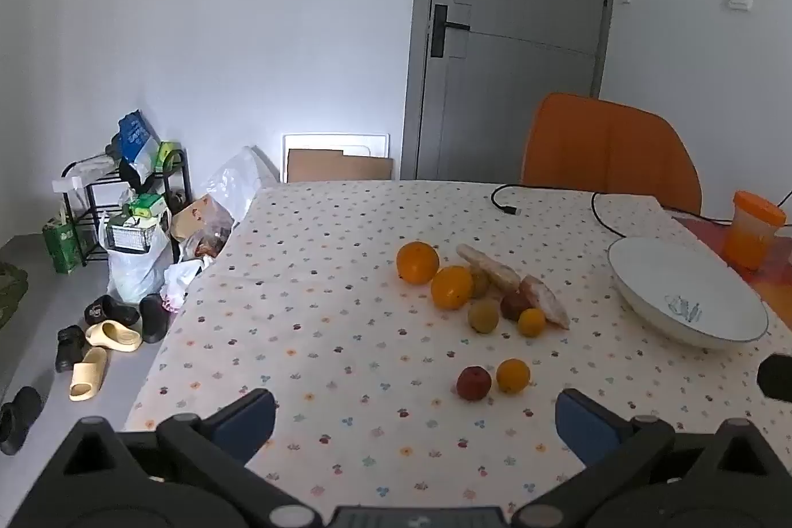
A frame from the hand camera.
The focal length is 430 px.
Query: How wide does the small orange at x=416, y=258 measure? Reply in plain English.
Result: Approximately 0.042 m.
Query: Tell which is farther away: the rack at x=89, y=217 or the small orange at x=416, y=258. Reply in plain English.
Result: It's the rack.
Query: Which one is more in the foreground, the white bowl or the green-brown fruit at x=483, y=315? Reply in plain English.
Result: It looks like the green-brown fruit is nearer.
